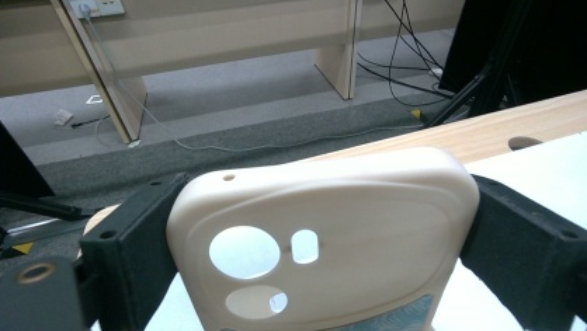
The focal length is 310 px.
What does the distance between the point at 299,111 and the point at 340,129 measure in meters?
0.283

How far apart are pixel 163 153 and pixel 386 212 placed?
1559mm

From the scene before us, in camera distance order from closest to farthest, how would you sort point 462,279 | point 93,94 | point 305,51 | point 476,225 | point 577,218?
point 476,225 → point 462,279 → point 577,218 → point 93,94 → point 305,51

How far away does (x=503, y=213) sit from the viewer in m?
0.076

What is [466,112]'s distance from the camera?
1481mm

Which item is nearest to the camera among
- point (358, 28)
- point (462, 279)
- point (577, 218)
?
point (462, 279)

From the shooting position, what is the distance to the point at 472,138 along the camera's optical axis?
1.366ft

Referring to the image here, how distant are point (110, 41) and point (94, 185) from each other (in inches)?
24.69

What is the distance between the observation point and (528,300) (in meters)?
0.069

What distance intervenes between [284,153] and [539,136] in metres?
1.093

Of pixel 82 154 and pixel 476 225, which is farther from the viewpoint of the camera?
pixel 82 154

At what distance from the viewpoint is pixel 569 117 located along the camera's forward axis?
44.0 centimetres

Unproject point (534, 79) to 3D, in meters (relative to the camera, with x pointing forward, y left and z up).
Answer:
(1.179, -0.942, 0.338)

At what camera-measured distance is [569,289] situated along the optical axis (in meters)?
0.064

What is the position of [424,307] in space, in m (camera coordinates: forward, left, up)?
(0.096, -0.042, -0.045)

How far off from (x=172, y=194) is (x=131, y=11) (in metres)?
1.439

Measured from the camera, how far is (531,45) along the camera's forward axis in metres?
1.153

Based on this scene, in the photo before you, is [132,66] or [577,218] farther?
[132,66]

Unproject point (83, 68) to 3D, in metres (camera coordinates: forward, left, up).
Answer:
(1.297, 0.899, 0.418)

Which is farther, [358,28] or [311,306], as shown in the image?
[358,28]

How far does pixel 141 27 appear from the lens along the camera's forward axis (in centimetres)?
126.4

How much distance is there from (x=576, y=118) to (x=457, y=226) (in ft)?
1.692

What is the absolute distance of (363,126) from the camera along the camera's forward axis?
61.03 inches
